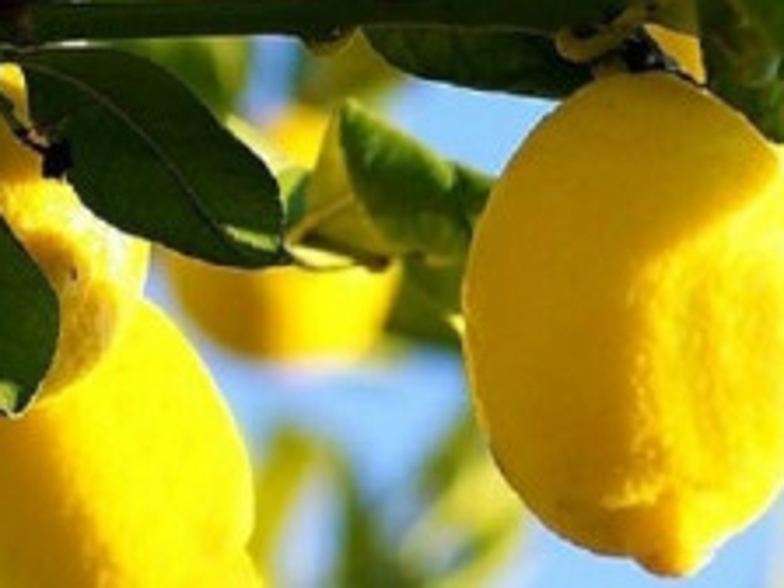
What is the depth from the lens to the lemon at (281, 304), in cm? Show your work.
Opposite edges: (165, 280), (396, 294)
Actual size across the view ≈ 5.5 cm
Size in the image = √((396 - 165)² + (294 - 280)²) = 231 px
Focal length ≈ 7530 px
Depth = focal length × actual size / size in the image = 7530 × 5.5 / 231 = 179.3 cm
